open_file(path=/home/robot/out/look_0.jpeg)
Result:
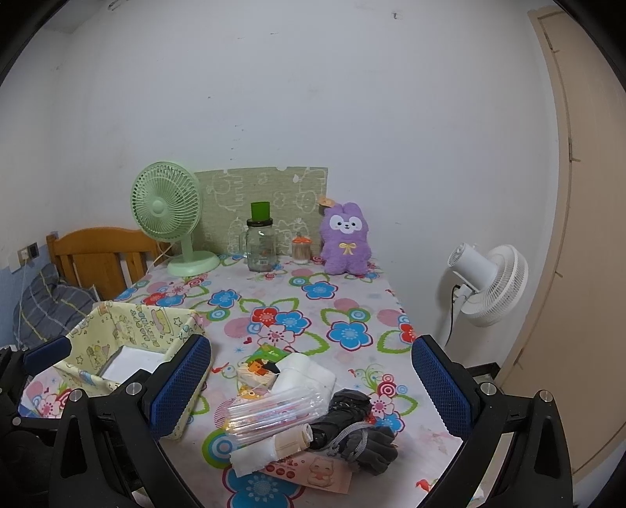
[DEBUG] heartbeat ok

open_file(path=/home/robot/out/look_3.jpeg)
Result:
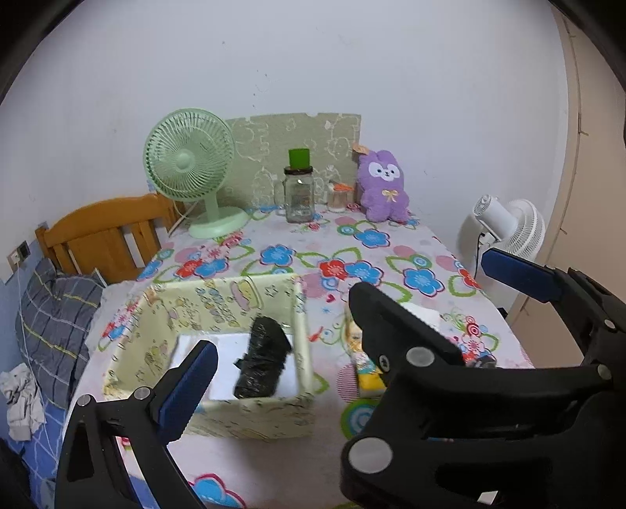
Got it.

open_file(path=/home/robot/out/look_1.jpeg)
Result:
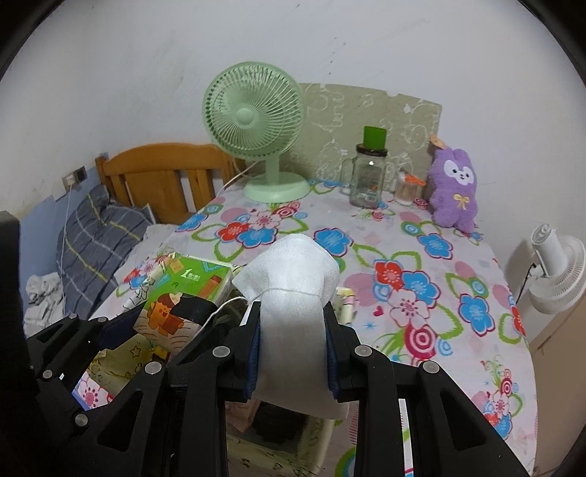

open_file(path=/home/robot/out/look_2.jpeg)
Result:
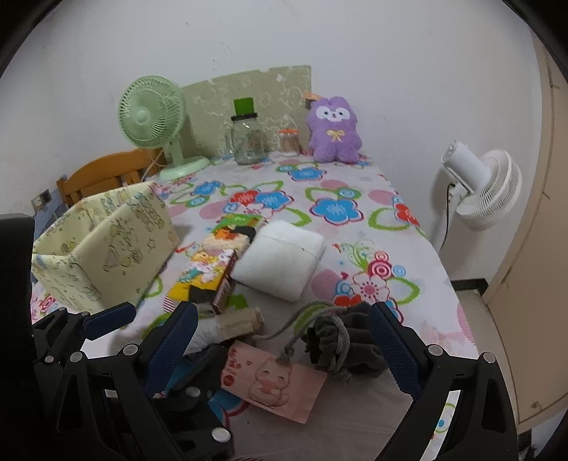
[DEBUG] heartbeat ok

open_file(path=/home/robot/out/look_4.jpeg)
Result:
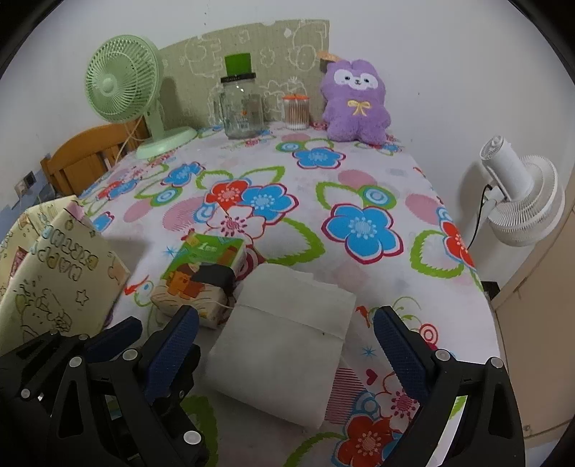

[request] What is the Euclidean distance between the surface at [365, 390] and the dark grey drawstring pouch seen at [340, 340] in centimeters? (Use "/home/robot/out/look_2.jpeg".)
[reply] 5.0
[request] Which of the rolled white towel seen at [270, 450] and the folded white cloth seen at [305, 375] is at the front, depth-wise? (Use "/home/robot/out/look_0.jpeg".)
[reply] rolled white towel
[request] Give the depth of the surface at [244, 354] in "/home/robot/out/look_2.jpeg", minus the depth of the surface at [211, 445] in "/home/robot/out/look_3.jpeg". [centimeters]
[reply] -4.5
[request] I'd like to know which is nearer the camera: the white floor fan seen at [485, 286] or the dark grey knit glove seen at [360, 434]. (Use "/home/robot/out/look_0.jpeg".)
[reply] dark grey knit glove
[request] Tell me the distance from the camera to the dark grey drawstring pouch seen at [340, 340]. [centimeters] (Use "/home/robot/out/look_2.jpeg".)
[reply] 12.2
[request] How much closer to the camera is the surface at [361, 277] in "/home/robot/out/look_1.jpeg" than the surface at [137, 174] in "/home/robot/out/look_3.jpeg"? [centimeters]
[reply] 25.3
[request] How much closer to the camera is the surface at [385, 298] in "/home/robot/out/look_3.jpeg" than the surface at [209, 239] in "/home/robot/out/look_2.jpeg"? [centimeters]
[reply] 16.3
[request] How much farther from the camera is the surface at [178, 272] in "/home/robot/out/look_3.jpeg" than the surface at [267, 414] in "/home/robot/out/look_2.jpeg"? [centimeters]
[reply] 32.8
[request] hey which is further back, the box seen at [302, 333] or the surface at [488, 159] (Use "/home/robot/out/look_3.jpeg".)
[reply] surface at [488, 159]
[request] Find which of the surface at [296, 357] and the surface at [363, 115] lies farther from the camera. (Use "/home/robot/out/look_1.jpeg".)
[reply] surface at [363, 115]
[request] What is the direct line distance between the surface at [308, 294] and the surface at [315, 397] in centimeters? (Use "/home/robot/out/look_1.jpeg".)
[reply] 4.6
